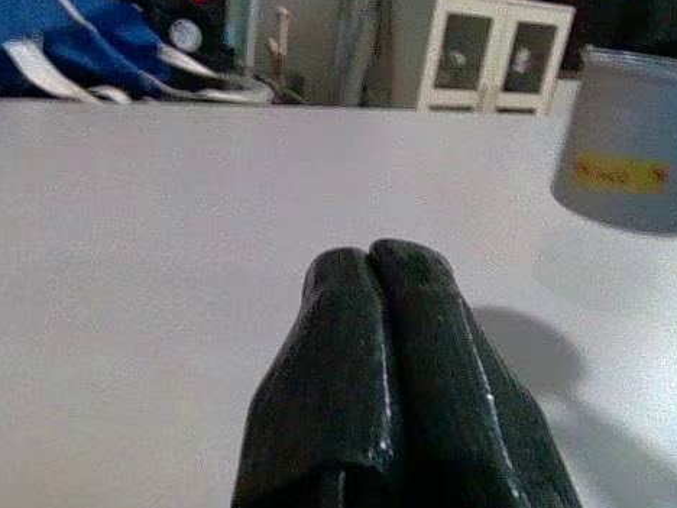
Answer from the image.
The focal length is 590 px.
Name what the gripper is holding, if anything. Nothing
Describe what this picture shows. A black gripper with its fingers together points over a pale tabletop, with a greyish container bearing a yellow label on the right and a blue item with white straps and a white cabinet in the background.
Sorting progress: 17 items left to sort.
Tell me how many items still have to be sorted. There are 17 items left to sort.
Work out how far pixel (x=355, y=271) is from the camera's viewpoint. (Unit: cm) 8.5
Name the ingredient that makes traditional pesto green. Fresh basil
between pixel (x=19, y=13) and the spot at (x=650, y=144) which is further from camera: pixel (x=19, y=13)
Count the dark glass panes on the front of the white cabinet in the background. Two large panes
